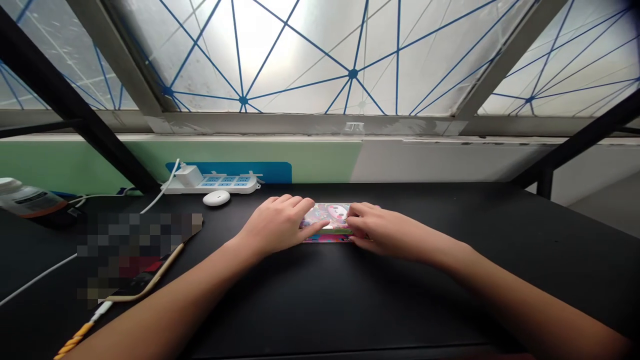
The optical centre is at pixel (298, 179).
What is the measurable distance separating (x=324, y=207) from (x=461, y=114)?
51.4cm

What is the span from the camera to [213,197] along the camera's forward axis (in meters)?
0.372

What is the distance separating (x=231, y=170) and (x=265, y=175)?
0.325 ft

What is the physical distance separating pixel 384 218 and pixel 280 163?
0.317 meters

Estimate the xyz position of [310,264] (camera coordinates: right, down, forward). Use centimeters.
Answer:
(2.1, 20.4, 28.4)

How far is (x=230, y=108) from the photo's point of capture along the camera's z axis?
0.404 meters

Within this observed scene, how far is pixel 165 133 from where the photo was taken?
43.2 centimetres

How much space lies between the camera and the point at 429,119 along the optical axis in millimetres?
447

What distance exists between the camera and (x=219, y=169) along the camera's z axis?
18.09 inches

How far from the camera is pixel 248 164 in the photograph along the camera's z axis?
0.455 m

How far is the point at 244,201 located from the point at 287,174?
0.522 feet

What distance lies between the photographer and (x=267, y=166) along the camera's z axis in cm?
46.0

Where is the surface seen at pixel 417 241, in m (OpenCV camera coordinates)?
(0.142, 0.101, 0.191)

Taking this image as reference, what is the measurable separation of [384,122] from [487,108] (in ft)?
1.147

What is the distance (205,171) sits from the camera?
1.500 ft

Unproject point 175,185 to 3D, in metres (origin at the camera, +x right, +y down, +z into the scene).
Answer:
(-0.312, 0.024, 0.399)

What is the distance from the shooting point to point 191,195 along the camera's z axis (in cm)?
42.2
